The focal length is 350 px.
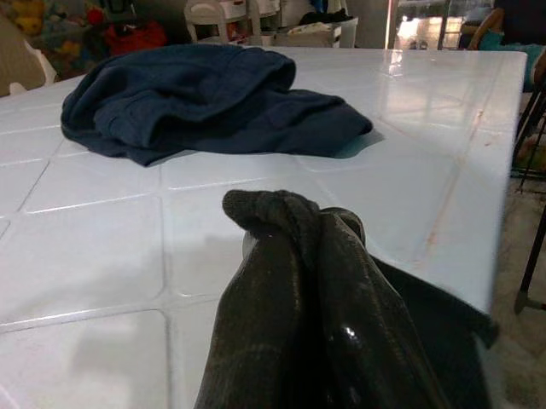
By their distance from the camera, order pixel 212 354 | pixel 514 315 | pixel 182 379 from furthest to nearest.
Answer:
pixel 514 315 → pixel 182 379 → pixel 212 354

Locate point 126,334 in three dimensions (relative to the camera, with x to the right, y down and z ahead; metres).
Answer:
(-0.067, 0.059, 0.155)

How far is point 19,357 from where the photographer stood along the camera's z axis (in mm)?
148

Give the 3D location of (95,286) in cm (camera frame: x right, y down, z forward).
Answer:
(-9.5, 4.4, 18.2)

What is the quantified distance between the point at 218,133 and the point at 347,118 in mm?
114

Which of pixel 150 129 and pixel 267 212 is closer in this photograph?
pixel 267 212

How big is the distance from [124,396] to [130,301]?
0.164 ft

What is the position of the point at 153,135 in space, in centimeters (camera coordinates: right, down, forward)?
(-10.6, -5.8, 30.2)

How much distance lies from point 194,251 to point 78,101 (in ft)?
0.783

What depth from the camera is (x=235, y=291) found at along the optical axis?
0.216 ft

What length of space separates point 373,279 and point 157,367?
11.3cm

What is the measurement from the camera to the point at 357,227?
8.8cm

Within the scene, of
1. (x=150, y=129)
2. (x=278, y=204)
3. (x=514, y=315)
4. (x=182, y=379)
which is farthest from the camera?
(x=514, y=315)

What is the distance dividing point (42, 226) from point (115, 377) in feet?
0.471

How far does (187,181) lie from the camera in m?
0.269

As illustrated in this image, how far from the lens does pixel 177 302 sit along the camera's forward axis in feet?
0.552

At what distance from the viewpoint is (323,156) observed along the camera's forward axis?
0.292m

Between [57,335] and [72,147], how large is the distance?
0.241 meters

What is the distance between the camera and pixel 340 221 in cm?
8.2

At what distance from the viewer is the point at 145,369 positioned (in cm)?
14.0

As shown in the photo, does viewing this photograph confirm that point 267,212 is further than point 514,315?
No

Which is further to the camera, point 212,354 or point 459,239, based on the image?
point 459,239

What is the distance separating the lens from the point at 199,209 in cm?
23.7
